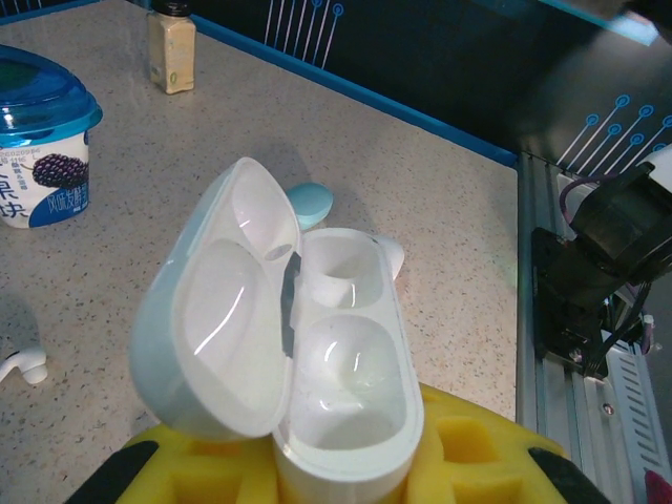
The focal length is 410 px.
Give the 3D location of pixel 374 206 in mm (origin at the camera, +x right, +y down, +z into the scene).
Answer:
(44, -52, 470)

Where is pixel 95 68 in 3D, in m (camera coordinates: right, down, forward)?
(-0.301, -0.228, 0.505)

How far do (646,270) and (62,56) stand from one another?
67.5 centimetres

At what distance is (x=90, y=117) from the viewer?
0.292m

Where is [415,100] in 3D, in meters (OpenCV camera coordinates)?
(0.134, -0.255, 0.687)

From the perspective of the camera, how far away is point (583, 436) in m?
0.335

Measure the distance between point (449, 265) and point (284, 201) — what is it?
0.372m

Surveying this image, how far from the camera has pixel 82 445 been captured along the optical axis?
0.781ft

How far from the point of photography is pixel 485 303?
410 millimetres

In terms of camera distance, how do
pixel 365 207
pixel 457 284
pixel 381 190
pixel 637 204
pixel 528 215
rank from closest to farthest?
1. pixel 637 204
2. pixel 457 284
3. pixel 365 207
4. pixel 381 190
5. pixel 528 215

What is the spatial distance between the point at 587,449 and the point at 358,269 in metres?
0.347

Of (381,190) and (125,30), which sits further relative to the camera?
(125,30)

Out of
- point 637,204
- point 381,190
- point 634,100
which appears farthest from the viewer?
point 634,100

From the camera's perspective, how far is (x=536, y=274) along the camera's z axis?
45.6 centimetres

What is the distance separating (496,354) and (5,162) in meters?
0.409

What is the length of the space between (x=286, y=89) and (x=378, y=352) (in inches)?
23.54

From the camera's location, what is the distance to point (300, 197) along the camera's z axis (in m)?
0.404

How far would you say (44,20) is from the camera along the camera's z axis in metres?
0.550

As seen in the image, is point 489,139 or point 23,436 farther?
point 489,139

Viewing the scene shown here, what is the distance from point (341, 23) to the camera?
2.131 feet

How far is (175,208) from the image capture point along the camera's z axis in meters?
0.384

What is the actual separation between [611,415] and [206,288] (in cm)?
42.4

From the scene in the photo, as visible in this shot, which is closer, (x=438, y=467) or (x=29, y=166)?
(x=438, y=467)
